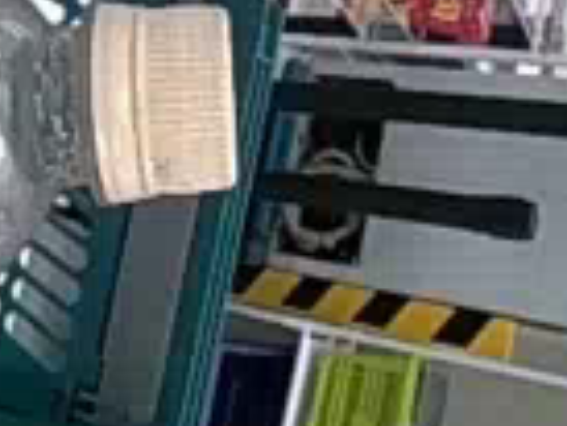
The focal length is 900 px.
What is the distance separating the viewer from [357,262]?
86.86 inches

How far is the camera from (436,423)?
78.46 inches

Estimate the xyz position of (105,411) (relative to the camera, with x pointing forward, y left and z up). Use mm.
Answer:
(325, 64, -70)

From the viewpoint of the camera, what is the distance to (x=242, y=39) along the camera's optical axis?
0.322 meters

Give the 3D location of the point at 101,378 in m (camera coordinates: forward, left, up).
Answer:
(0.328, 0.066, -0.059)

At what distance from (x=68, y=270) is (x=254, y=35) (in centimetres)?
11.5

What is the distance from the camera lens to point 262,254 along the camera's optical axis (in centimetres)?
232.0

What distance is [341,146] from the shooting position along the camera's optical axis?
2281 mm

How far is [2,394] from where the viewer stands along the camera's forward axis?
0.347 meters

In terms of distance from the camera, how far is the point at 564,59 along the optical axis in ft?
4.213

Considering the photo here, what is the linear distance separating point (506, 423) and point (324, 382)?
0.435m

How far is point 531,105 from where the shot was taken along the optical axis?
128.2cm

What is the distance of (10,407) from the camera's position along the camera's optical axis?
34.1 cm

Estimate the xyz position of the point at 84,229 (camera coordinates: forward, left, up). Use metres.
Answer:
(0.343, 0.077, -0.006)
